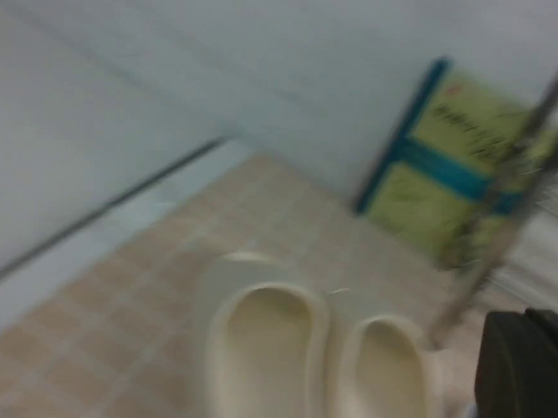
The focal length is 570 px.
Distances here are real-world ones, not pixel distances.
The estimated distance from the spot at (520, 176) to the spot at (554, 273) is 16.9 centimeters.
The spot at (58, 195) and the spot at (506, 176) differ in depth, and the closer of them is the spot at (58, 195).
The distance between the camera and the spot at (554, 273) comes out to 81.7 centimeters.
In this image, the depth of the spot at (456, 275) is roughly 85.8 centimeters.
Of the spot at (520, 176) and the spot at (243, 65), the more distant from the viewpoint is the spot at (243, 65).
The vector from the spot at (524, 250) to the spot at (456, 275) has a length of 10.3 centimeters.
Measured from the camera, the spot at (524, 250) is 81.8 centimeters away.
